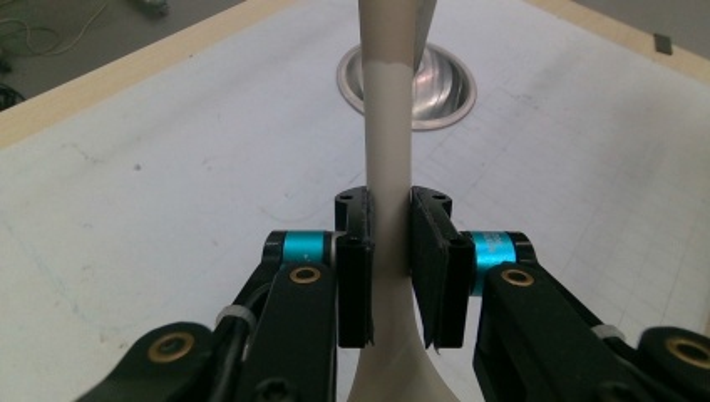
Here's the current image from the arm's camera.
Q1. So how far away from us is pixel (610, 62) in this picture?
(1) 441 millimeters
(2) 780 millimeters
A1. 1

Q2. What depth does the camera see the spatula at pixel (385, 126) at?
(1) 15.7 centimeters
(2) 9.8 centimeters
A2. 2

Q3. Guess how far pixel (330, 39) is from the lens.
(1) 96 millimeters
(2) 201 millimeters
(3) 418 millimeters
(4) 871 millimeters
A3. 3

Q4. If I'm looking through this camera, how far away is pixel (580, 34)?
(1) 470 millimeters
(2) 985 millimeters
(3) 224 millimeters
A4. 1

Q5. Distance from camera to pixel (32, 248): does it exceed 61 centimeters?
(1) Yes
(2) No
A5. 2

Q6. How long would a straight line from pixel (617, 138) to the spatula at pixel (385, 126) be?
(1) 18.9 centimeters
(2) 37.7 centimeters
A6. 2

